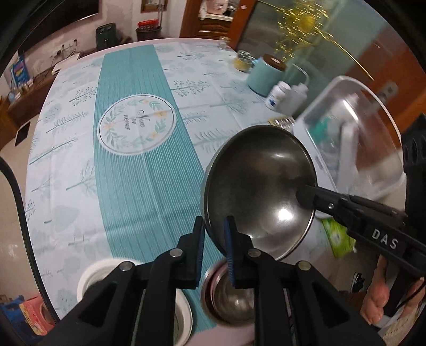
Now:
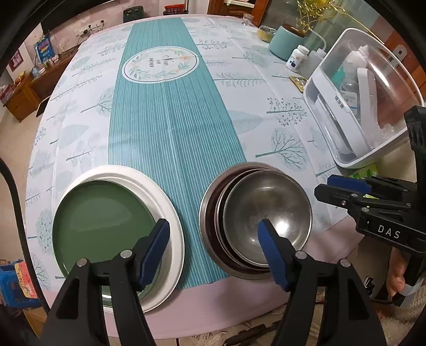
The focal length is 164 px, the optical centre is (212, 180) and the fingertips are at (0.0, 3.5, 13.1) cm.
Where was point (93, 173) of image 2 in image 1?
[102, 265]
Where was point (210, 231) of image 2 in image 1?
[207, 300]
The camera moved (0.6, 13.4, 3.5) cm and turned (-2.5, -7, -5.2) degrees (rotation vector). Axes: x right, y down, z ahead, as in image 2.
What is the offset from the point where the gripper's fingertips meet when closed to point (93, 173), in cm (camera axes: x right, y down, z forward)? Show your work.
In image 1: (102, 265)
Lens distortion: too large to triangulate
Depth by eye ~ 20.5 cm
Right of the camera ~ -18.4 cm
Down from the camera ~ -1.1 cm
Offset = (right, down, depth) - fingertips = (-18.4, -1.1, 20.5) - (0.0, 3.5, 13.1) = (-18.4, -4.6, 7.4) cm
Between the fingers? no
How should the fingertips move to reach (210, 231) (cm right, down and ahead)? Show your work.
In image 1: (207, 300)
Lens distortion: too large to triangulate
Depth by eye ~ 17.4 cm
Right of the camera ~ -0.2 cm
Down from the camera ~ 5.6 cm
Offset = (right, down, depth) - fingertips = (-0.2, 5.6, 17.4) - (0.0, 3.5, 13.1) = (-0.2, 2.1, 4.3) cm
Between the fingers? no
